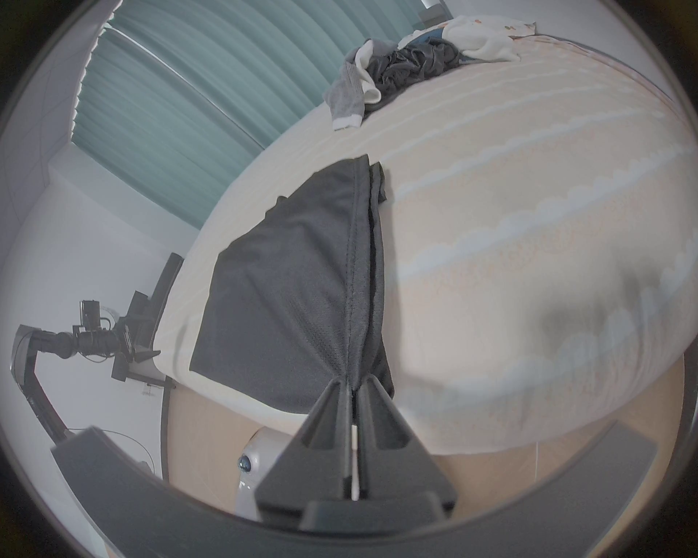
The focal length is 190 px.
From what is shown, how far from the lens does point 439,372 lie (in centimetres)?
8.2

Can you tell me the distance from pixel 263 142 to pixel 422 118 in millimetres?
1776

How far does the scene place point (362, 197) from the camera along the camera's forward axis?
143 millimetres

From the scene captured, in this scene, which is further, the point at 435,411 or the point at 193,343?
the point at 193,343

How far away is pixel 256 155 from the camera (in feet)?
4.802

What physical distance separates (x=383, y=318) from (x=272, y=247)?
13.7 centimetres

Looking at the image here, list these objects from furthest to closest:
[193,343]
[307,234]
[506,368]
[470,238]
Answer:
[193,343]
[307,234]
[470,238]
[506,368]

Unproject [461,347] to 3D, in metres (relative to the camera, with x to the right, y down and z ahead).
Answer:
(0.055, 0.033, 0.081)

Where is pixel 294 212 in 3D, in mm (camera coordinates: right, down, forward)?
(-60, -73, 195)

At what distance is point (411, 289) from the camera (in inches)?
4.30

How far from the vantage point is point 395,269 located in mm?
121

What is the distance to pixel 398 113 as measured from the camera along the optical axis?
0.235 m

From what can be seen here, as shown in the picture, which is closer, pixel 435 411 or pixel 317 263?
pixel 435 411

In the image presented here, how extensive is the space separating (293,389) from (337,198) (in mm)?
159

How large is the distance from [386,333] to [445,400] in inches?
1.89

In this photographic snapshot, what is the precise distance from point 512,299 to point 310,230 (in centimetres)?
15.7

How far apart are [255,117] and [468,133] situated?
1.803m

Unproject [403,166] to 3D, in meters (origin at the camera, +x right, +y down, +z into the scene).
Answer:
(0.054, -0.111, 0.166)

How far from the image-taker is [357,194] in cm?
14.9

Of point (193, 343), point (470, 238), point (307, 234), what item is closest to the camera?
point (470, 238)

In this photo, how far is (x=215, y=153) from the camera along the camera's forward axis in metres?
1.358

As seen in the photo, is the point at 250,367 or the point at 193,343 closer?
the point at 250,367

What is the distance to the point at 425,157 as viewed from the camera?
15.5 centimetres
